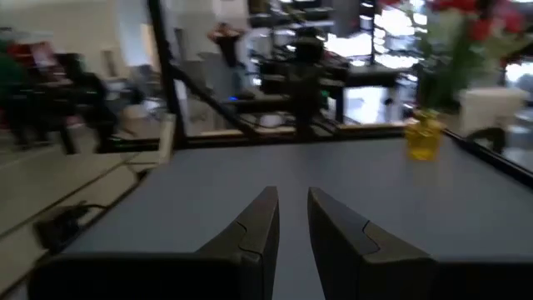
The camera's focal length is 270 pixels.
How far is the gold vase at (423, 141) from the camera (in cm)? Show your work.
Physical size ≈ 10.8 cm
Edges: (423, 110), (423, 160)
Size in the image = 160 - 110 = 50 px
Depth = focal length × physical size / size in the image = 270 × 10.8 / 50 = 58.3 cm
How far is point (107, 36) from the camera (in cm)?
464.5
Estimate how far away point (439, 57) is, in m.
0.535
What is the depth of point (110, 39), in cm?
468.2
